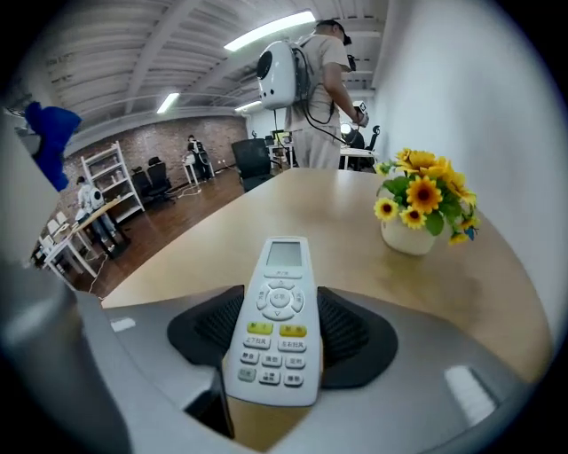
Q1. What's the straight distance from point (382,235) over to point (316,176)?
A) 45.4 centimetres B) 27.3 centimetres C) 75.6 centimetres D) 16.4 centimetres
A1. A

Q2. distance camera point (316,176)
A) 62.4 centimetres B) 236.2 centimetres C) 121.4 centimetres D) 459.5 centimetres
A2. A

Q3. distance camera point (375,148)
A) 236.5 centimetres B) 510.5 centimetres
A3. A

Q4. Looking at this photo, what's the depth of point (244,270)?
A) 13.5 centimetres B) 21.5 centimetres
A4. B

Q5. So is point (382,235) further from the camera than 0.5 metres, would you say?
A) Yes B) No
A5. B

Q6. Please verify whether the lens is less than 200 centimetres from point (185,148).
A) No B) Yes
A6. A

